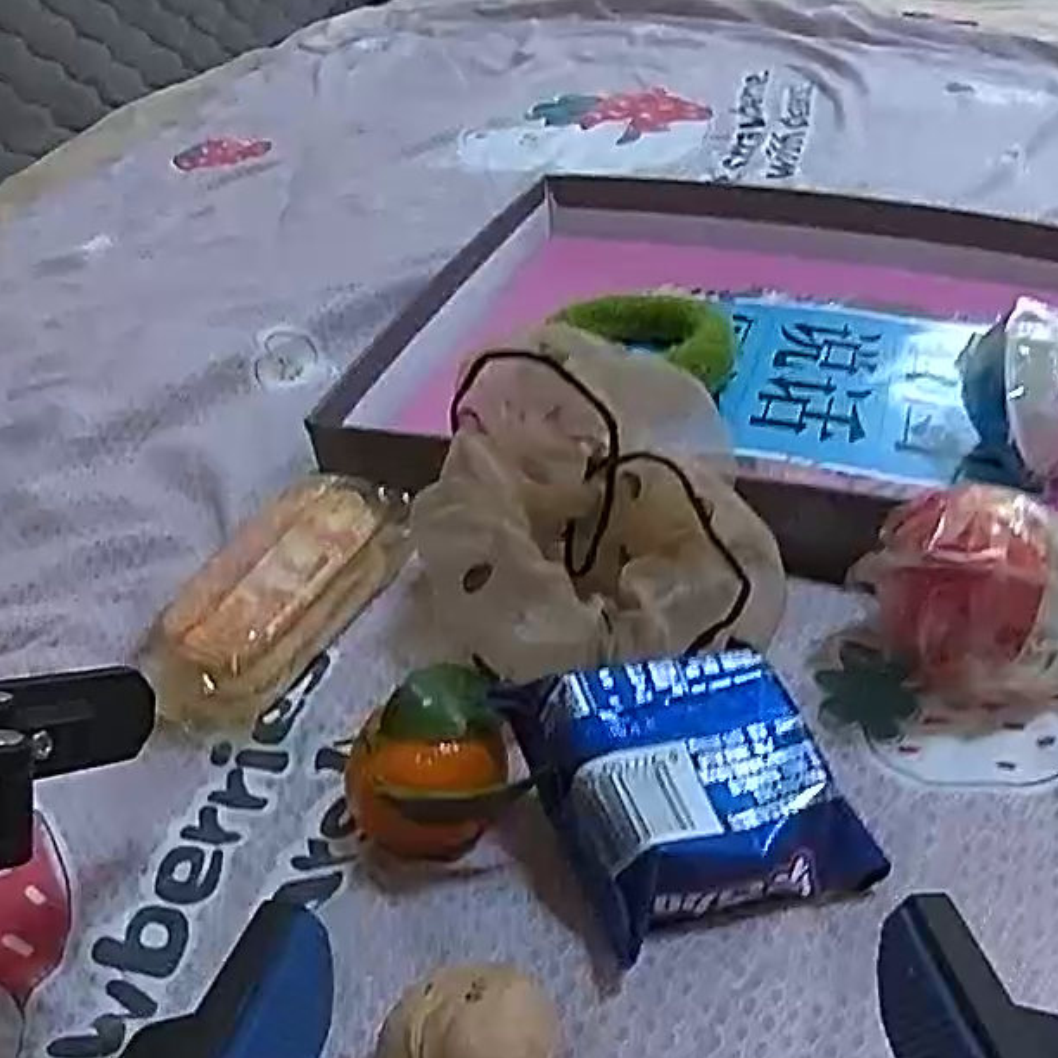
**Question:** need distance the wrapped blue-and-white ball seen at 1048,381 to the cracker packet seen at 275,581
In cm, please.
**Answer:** Roughly 23.4 cm.

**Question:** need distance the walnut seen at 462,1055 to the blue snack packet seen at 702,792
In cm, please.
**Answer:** Roughly 7.1 cm.

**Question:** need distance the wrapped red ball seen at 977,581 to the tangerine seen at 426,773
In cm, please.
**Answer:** Roughly 12.6 cm.

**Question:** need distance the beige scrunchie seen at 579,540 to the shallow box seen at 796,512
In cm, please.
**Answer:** Roughly 6.1 cm.

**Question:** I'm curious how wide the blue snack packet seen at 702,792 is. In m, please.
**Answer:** Roughly 0.057 m.

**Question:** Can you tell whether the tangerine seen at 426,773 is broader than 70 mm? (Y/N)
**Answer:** N.

